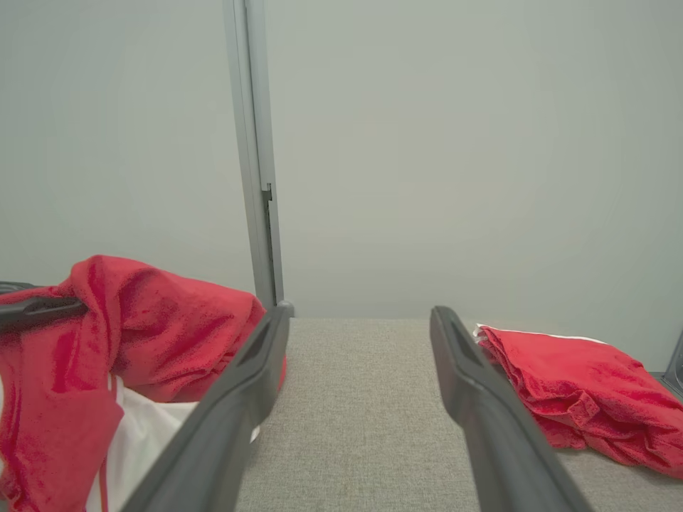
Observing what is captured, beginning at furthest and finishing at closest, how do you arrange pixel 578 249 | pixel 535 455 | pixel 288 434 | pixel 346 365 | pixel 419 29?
pixel 578 249 > pixel 419 29 > pixel 346 365 > pixel 288 434 > pixel 535 455

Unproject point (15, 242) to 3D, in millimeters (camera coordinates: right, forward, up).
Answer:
(-725, 789, 31)

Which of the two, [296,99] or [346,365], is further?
[296,99]

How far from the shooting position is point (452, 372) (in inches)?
3.21

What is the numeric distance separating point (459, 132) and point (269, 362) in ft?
2.29

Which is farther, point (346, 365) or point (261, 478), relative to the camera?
point (346, 365)

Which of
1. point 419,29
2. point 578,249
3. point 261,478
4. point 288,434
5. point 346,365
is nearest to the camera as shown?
point 261,478

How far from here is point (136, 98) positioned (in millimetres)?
696

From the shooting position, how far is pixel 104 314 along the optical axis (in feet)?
0.69

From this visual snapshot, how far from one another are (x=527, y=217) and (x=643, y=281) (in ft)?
1.01

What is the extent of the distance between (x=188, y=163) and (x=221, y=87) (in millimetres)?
158

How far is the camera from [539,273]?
0.76 metres

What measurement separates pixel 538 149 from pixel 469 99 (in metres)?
0.17

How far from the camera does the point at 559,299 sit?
770mm

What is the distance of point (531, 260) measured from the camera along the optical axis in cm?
74.9

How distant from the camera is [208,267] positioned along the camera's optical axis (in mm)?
801

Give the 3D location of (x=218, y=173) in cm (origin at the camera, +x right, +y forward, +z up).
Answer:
(-24.8, 73.6, 16.7)

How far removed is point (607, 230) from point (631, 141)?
17.5cm

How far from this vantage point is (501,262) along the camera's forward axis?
75.5 centimetres

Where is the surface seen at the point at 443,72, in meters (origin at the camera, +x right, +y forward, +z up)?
(0.186, 0.656, 0.332)

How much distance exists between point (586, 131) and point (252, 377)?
80.1cm

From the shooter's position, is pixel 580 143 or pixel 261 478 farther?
pixel 580 143

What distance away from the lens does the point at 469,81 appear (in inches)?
25.86
